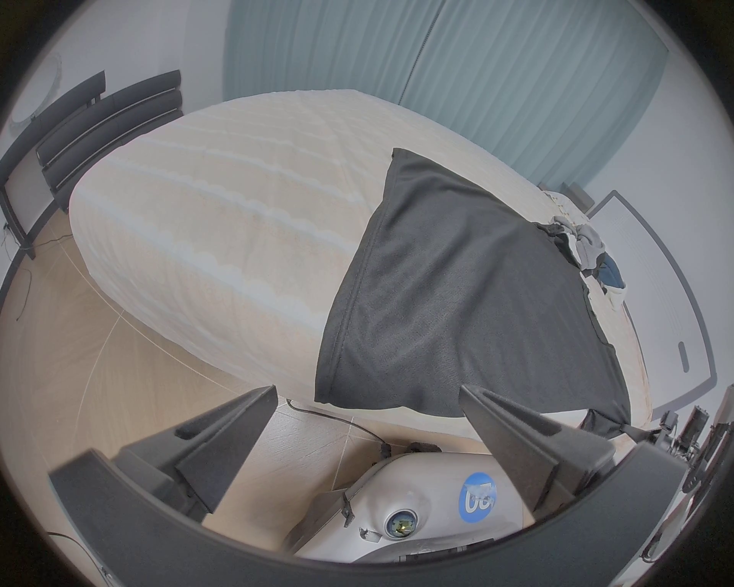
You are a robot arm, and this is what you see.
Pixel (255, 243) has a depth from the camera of 15.4 centimetres.
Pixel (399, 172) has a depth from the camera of 27.9 centimetres.
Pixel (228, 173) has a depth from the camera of 18.7 centimetres.
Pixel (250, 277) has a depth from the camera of 14.1 centimetres.
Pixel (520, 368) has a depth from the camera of 16.5 centimetres.
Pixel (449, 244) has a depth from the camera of 21.5 centimetres.
